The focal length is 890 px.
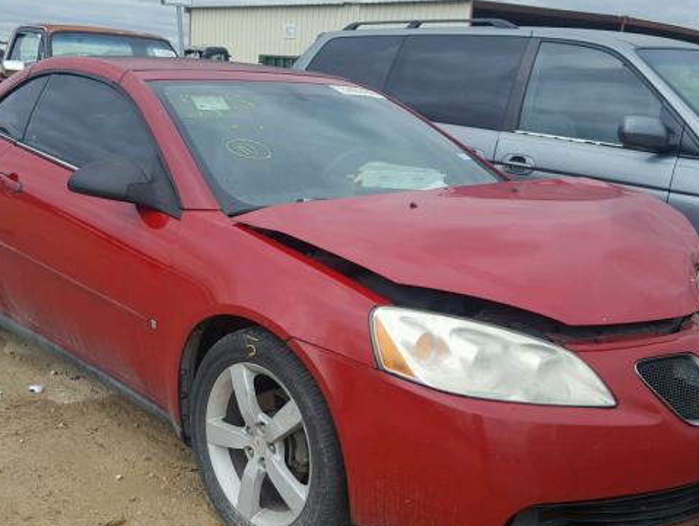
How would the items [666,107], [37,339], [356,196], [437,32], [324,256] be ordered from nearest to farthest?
[324,256]
[356,196]
[37,339]
[666,107]
[437,32]

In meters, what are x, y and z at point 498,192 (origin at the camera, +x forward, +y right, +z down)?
(3.45, 0.58, -0.27)

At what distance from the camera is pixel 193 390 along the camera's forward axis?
2.99 metres

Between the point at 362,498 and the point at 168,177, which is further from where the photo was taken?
the point at 168,177

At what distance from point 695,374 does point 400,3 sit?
2280 cm

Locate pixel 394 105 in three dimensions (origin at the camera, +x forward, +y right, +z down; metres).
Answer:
(4.27, 0.22, -0.75)

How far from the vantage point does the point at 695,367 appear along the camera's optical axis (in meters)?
2.56

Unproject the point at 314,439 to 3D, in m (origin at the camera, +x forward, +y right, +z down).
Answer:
(2.55, -0.10, 0.51)

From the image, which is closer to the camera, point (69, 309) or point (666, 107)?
point (69, 309)

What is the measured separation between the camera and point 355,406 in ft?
8.01

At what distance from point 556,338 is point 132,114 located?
1.94 meters

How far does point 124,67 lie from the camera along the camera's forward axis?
3.68 metres

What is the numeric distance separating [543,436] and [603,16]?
72.5 feet

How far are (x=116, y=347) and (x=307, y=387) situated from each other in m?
1.09

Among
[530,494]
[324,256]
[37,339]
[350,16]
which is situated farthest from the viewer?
[350,16]

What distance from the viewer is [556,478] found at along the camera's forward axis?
2293 millimetres

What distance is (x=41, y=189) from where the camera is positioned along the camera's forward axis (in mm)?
3686

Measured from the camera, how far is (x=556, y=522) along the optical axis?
2408 mm

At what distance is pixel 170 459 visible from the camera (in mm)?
3484

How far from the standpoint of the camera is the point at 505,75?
225 inches

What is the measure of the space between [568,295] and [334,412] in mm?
728

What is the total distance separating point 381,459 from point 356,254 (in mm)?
592

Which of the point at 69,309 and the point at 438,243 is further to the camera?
the point at 69,309
